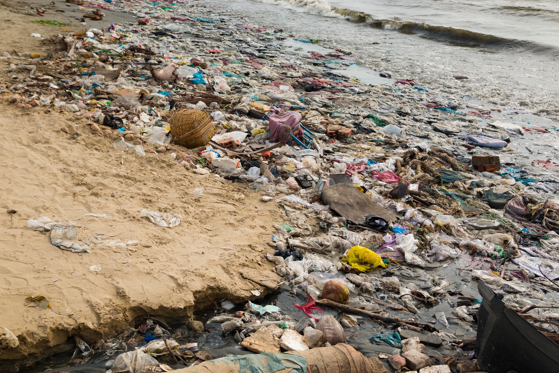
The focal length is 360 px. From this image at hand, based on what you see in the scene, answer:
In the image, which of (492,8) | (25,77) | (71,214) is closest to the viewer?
(71,214)

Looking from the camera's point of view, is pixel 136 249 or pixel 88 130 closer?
pixel 136 249

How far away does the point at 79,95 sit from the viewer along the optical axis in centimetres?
626

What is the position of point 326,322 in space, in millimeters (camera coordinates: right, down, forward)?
(359, 1038, 2777)

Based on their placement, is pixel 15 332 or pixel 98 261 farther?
pixel 98 261

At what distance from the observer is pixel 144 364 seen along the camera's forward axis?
7.51ft

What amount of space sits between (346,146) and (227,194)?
2.79 meters

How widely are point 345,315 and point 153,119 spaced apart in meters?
4.51

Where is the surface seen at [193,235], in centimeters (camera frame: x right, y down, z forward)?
(-87, 50, 366)

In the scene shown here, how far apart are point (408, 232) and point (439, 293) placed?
0.99 m

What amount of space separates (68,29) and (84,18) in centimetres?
208

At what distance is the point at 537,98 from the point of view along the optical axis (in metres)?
9.34

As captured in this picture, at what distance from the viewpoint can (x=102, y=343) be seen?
2.48m

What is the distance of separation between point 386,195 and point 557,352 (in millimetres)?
3224

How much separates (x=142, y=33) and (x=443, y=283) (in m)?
11.3

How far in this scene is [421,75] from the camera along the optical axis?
36.5 ft

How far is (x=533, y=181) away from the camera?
5.78 m

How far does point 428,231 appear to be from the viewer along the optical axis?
4.41 m

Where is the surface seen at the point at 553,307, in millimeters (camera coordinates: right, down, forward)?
(2055, 905, 2717)

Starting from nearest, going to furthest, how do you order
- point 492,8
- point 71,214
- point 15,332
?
point 15,332 < point 71,214 < point 492,8

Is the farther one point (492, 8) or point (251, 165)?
point (492, 8)

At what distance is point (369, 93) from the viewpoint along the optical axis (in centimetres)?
930

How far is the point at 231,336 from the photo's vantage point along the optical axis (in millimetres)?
2746
